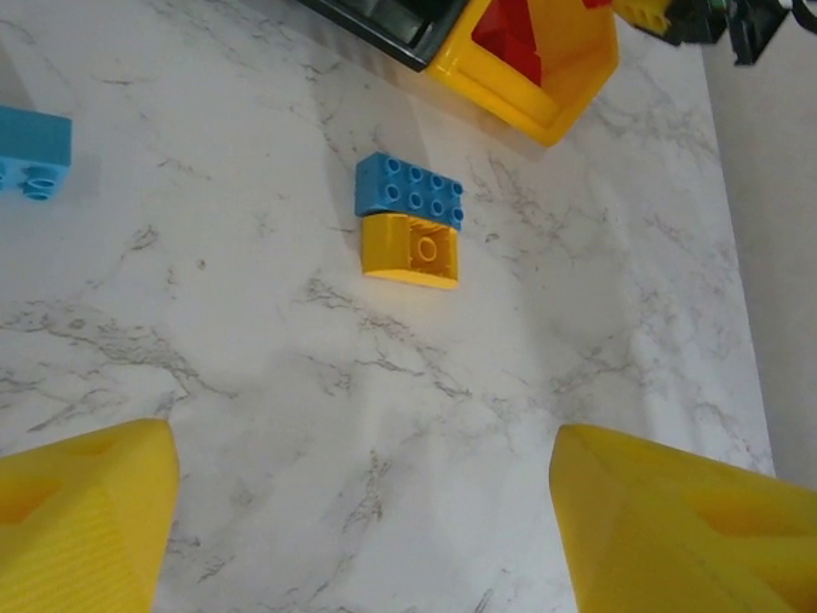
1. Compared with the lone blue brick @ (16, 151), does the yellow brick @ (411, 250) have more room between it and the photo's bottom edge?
No.
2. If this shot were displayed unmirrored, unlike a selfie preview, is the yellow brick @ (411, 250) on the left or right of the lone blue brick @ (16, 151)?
Right.
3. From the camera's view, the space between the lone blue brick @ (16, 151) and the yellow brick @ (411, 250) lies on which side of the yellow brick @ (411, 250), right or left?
Left.
